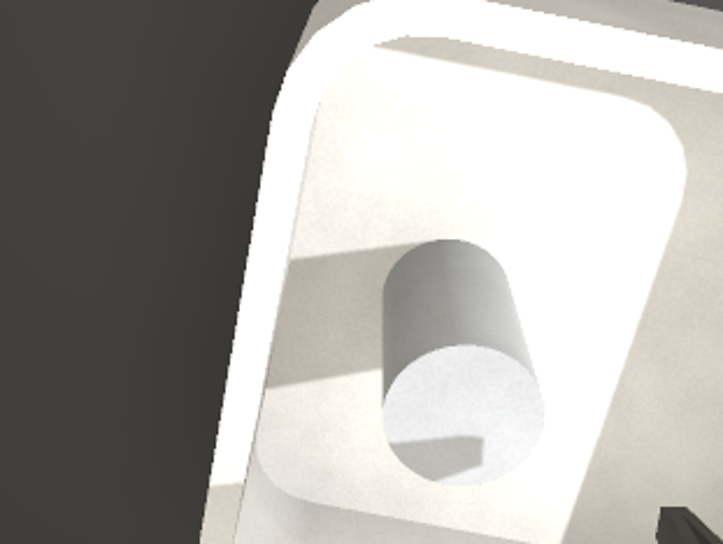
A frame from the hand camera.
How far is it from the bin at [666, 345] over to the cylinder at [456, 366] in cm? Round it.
8

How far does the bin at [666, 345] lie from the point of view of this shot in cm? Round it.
25

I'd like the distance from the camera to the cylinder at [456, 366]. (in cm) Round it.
19

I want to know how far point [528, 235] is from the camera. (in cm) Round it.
24

